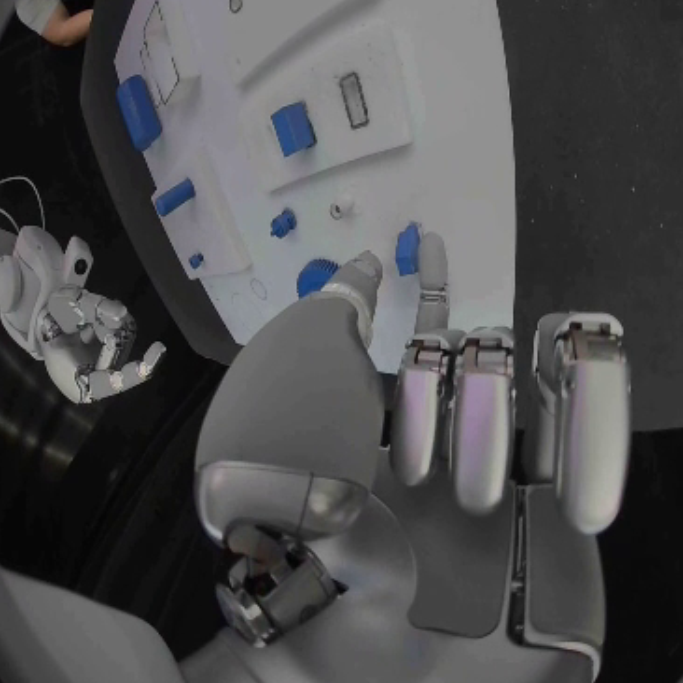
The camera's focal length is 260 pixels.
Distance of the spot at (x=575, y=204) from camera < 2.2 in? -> No.
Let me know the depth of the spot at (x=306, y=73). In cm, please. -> Somewhere near 10.9 cm.
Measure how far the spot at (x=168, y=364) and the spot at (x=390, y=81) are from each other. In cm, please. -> Looks like 120.6 cm.
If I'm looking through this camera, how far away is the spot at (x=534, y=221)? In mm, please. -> Estimated at 107 mm.
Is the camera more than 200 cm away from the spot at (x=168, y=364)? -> No.
